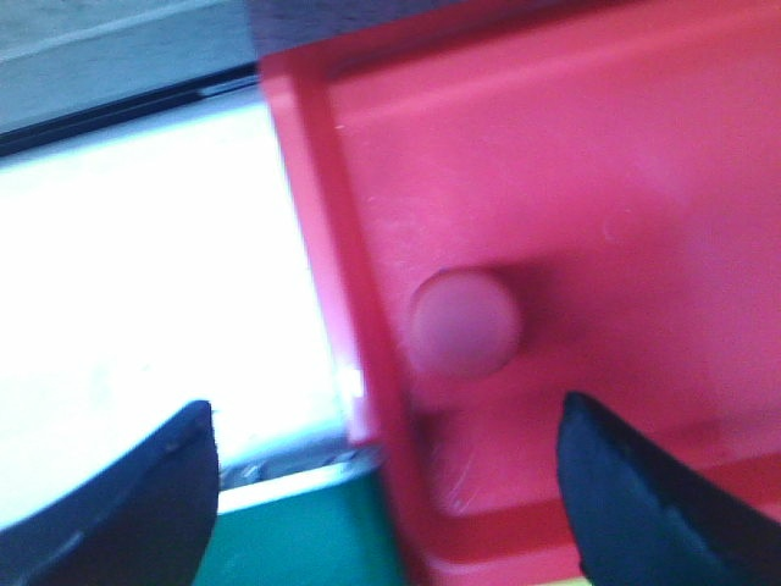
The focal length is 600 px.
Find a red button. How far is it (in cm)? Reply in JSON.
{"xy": [463, 322], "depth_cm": 19.4}
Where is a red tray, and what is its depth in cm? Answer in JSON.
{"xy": [633, 159], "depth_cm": 26.5}
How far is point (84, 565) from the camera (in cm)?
6.8
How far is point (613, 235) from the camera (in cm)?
26.4
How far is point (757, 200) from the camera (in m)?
0.258
